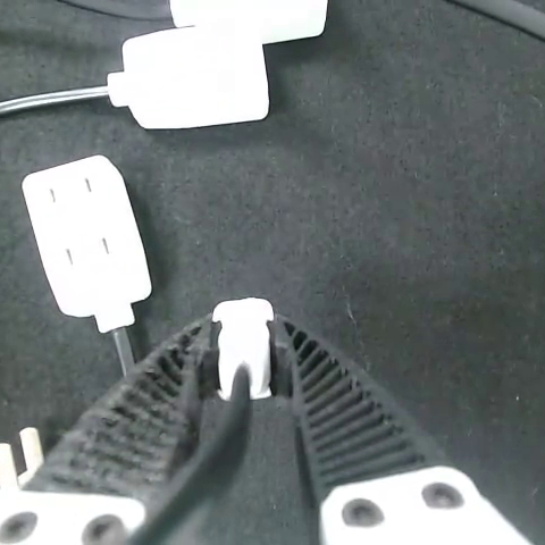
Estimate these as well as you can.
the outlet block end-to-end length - 2in
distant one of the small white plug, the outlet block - the outlet block
